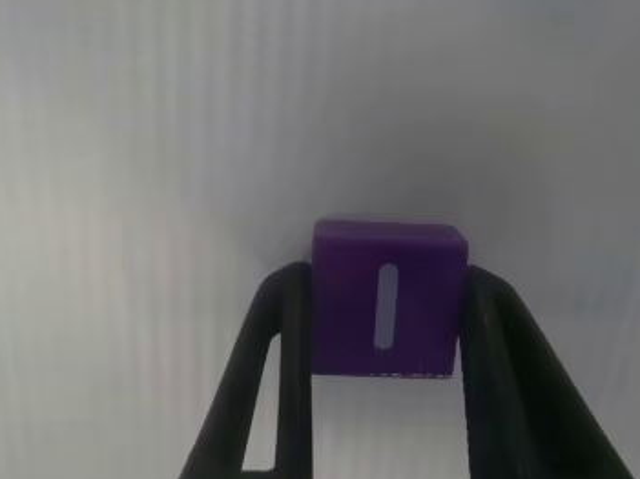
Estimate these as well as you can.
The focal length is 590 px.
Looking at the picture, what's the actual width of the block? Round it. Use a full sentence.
Side to side, the width of the block is about 3 cm.
